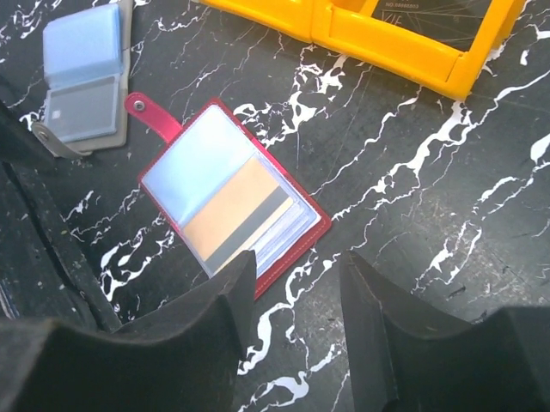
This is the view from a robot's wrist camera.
in the picture how much farther away the spot at pixel (430,160) is than the spot at pixel (491,321)
No need to be exact. -> 0.22 m.
I'd like the distance from the camera to the spot at pixel (230,113). No need to be exact. -> 0.32 m.
The spot at pixel (181,152) is how far from the camera? No need to be exact. -> 0.33 m.
0.12 m: is the spot at pixel (492,220) farther than that from the camera? -> Yep.
What's the distance between the spot at pixel (203,344) and the spot at pixel (430,160)? No need to be exact. -> 0.23 m.
If I'm looking through this camera, how far away is the spot at pixel (182,237)? No need to be exact. -> 0.31 m.
